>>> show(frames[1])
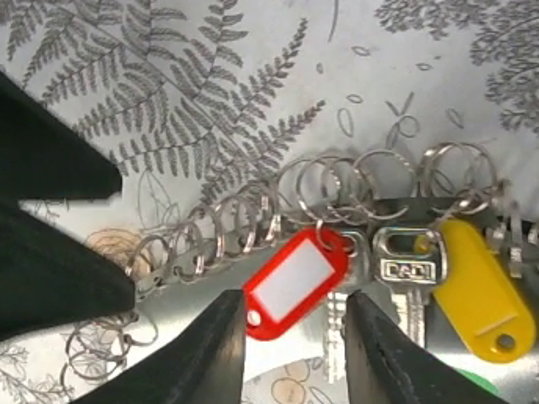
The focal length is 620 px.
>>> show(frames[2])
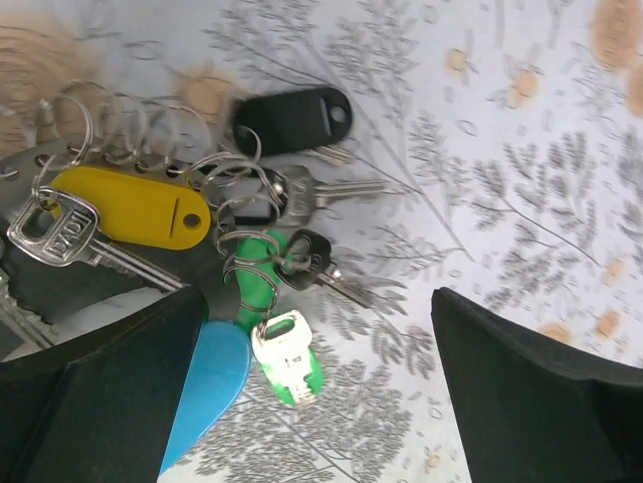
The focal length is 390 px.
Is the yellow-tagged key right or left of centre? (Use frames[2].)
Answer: left
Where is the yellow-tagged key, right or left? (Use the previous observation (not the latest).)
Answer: right
